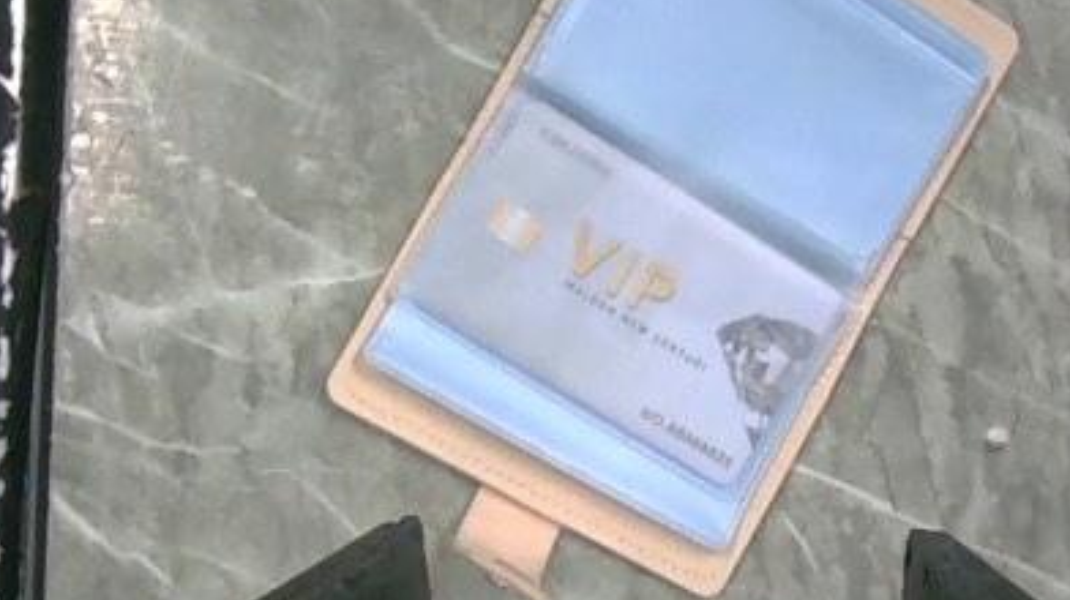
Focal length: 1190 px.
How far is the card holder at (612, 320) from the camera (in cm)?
27.7
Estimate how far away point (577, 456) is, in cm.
27.4
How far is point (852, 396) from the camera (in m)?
0.296
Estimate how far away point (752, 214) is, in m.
0.278
